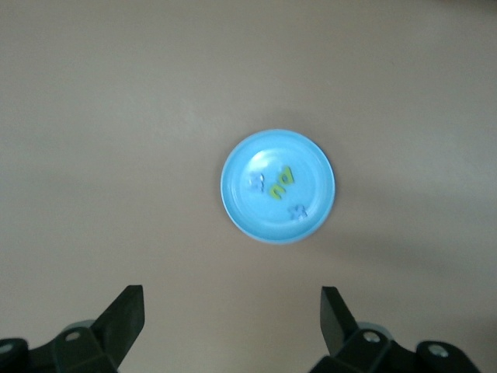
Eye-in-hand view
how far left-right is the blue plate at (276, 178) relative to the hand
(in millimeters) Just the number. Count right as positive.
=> +56
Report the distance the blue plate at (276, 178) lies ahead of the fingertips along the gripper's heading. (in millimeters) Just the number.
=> 387
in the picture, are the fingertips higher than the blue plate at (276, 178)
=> no
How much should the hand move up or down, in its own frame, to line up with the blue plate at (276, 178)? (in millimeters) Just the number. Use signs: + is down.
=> -49
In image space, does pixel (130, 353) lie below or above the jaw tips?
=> below
